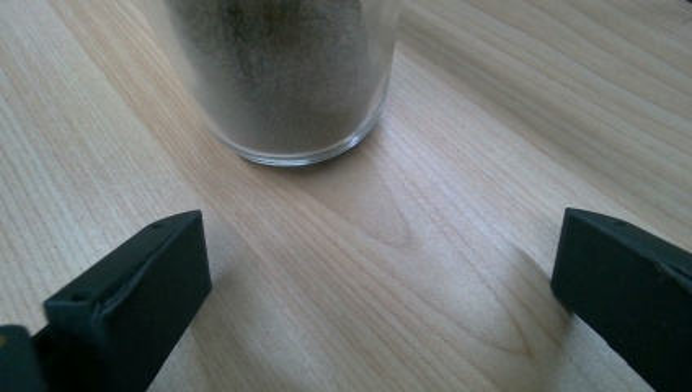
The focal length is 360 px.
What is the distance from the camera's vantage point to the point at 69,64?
181 mm

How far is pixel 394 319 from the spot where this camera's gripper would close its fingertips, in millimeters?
39

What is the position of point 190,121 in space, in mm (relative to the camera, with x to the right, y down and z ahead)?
(-72, -34, 163)

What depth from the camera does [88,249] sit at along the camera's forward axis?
13.5cm

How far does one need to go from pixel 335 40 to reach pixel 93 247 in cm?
11.9

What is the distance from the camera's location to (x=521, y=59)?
0.182 meters

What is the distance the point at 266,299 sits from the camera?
126mm

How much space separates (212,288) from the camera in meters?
0.127

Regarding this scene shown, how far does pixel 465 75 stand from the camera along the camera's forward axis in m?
0.176

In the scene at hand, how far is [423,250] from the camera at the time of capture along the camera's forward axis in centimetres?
13.4

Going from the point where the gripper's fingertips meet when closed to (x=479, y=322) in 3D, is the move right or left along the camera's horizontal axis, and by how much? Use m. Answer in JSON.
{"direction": "right", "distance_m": 0.037}

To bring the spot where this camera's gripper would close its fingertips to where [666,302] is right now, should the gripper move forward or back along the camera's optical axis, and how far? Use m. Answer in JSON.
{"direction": "back", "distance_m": 0.048}

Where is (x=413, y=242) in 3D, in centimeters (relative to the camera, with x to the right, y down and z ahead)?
(2.6, 1.8, 13.6)

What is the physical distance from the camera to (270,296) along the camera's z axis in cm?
12.6

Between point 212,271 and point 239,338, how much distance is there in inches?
1.03

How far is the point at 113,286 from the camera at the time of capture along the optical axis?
0.061 metres

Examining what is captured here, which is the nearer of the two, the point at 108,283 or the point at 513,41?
the point at 108,283

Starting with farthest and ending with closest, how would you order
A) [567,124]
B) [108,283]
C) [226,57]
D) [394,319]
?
[567,124], [394,319], [226,57], [108,283]

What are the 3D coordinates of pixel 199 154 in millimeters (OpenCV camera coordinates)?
(-64, -18, 155)

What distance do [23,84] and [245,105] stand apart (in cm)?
14.2

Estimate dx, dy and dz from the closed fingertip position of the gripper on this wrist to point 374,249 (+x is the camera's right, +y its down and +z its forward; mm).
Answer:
(2, 14, 22)

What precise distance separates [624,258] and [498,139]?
94 millimetres

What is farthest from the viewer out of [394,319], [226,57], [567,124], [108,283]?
[567,124]

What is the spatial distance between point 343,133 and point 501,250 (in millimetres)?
75

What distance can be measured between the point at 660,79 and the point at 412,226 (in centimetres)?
15.2

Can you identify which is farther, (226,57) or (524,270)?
(524,270)

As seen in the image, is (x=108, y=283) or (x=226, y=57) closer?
(x=108, y=283)
